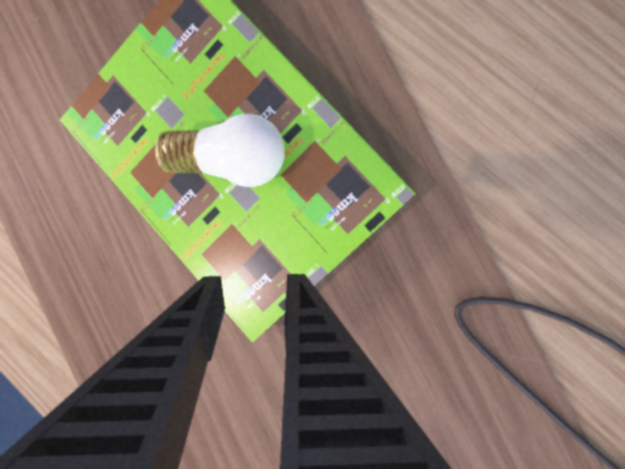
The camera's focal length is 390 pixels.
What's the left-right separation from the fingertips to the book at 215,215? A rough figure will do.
Estimate: 4 cm to the left.

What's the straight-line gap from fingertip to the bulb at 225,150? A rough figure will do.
11 cm.

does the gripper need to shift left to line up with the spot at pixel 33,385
Yes

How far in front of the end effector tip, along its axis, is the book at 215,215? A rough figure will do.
13 cm in the pointing direction.

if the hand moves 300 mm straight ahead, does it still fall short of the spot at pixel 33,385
No

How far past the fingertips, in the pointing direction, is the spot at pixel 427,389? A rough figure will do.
It's 8 cm.

